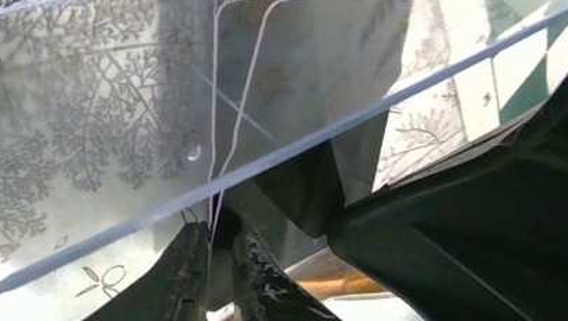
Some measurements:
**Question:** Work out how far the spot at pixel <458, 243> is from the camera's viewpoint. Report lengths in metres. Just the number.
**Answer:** 0.145

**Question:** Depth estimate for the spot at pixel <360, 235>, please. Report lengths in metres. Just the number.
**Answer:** 0.167

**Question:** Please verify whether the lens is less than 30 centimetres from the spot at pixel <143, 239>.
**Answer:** Yep.

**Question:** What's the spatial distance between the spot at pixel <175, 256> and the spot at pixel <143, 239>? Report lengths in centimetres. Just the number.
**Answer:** 4.1

